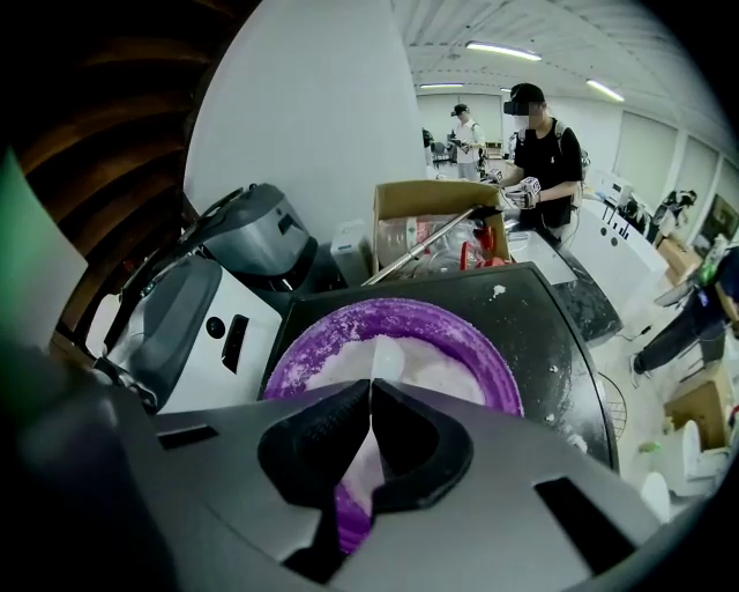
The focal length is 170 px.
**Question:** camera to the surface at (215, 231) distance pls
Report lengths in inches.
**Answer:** About 23.1 inches.

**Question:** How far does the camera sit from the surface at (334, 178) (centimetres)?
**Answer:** About 100.6 centimetres.

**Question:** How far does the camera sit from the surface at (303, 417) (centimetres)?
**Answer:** About 6.0 centimetres.

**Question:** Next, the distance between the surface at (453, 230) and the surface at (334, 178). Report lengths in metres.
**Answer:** About 0.847 metres.

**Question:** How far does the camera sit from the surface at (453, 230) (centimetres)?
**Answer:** About 64.9 centimetres.

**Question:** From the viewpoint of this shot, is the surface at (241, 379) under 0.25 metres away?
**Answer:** No.

